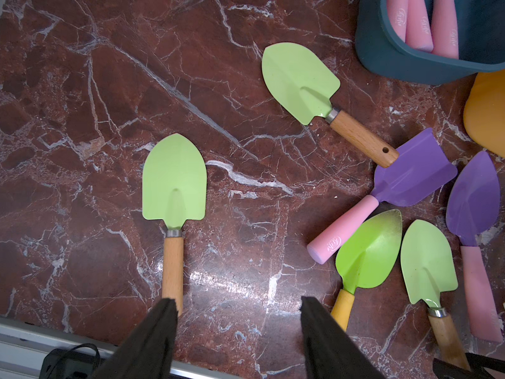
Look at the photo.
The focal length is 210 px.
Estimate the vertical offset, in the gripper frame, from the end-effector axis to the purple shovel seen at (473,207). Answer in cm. 5.7 centimeters down
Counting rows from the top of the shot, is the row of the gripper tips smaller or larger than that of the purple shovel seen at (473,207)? larger
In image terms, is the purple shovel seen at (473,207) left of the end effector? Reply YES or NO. NO
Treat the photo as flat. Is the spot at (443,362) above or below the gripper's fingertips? below
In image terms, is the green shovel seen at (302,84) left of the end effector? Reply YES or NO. NO
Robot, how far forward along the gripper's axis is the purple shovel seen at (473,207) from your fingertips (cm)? 17.3 centimeters
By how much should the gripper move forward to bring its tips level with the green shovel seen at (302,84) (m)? 0.225 meters
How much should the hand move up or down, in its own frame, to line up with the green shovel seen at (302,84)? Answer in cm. 7.7 centimeters up
